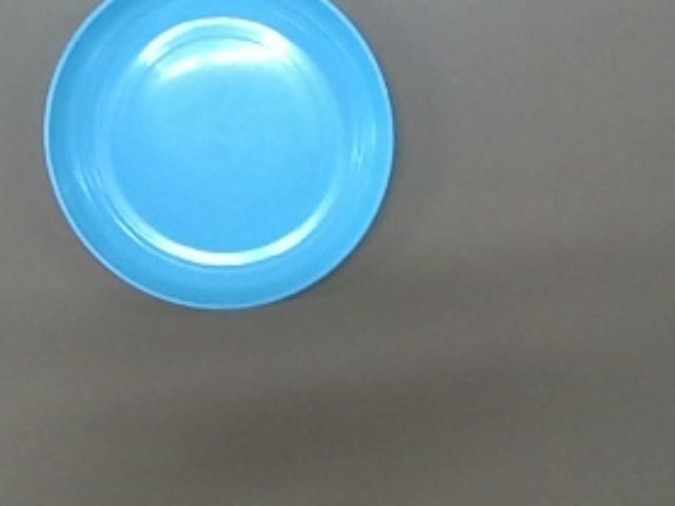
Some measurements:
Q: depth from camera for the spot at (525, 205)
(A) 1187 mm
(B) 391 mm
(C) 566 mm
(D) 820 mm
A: (C) 566 mm
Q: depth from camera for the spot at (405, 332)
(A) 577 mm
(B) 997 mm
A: (A) 577 mm
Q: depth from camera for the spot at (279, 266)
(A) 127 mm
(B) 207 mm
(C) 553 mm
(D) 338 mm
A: (C) 553 mm
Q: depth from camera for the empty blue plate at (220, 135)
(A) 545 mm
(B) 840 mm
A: (A) 545 mm
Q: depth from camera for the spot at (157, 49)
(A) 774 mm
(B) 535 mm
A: (B) 535 mm
